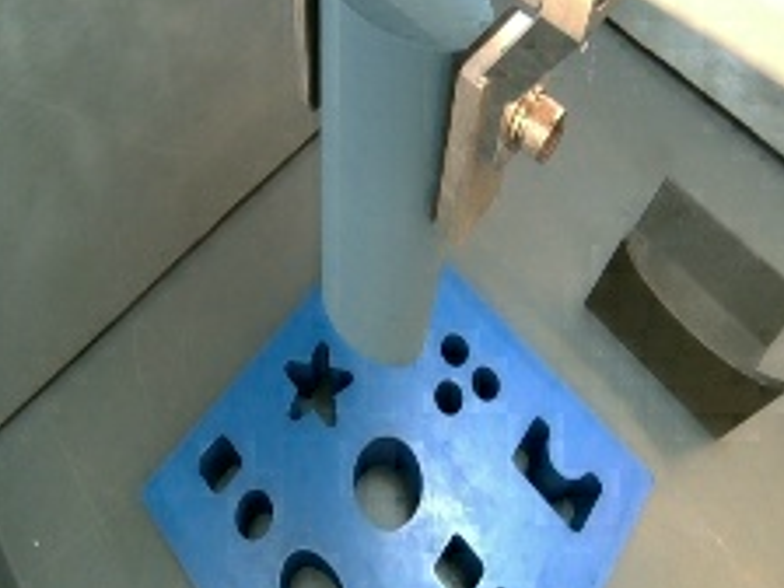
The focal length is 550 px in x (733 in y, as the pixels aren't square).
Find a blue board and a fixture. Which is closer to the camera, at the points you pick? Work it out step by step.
Blue board: pixel (411, 484), depth ~ 37.8 cm
Fixture: pixel (698, 299), depth ~ 44.0 cm
Compare the depths: 37.8 < 44.0
Answer: blue board
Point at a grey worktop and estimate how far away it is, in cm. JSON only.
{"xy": [96, 113], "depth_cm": 40.3}
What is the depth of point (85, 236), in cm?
40.9
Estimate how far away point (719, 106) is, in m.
0.531
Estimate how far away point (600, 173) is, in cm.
50.0
